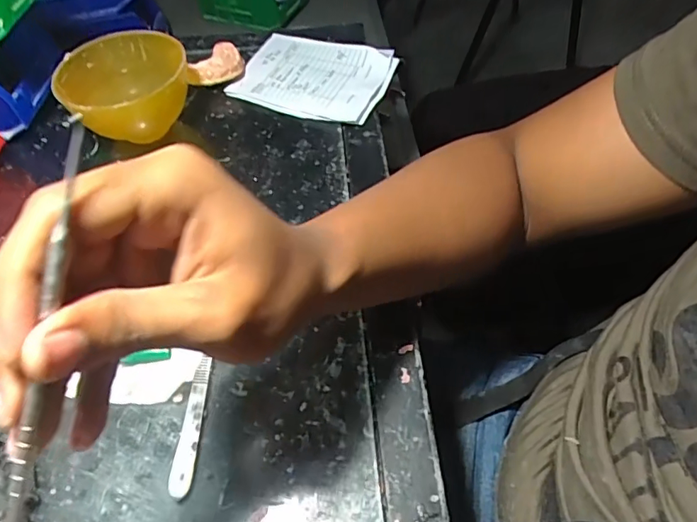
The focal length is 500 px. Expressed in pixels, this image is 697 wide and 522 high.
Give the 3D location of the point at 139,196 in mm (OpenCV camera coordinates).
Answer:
(-70, -22, 165)

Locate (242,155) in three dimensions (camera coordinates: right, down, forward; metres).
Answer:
(-0.094, -0.093, 0.443)

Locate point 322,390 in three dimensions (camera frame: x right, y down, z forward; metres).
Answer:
(-0.017, 0.082, 0.317)

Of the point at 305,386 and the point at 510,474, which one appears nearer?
the point at 305,386

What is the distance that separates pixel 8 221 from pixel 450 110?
0.735 meters

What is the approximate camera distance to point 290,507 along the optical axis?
0.908 ft

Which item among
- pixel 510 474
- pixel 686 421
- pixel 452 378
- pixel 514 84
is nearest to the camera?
pixel 686 421

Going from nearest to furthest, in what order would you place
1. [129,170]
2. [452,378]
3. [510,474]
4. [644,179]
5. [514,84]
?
[129,170] < [644,179] < [510,474] < [452,378] < [514,84]

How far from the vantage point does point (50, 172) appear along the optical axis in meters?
0.439

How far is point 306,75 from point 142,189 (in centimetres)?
37.4

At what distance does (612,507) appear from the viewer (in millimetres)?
291

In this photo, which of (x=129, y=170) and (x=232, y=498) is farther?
(x=232, y=498)

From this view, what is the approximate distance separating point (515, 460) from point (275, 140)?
0.329m

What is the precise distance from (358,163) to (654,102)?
218 millimetres

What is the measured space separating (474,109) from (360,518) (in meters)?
0.813

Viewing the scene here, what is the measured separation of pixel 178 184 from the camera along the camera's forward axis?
0.172 meters

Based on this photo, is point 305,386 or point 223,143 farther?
point 223,143

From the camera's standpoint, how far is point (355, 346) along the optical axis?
335 mm

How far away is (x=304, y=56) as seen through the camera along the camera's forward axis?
0.522 metres

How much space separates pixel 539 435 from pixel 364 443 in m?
0.158

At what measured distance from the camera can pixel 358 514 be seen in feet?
0.904

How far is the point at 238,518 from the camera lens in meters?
0.275

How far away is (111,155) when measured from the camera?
45.1cm
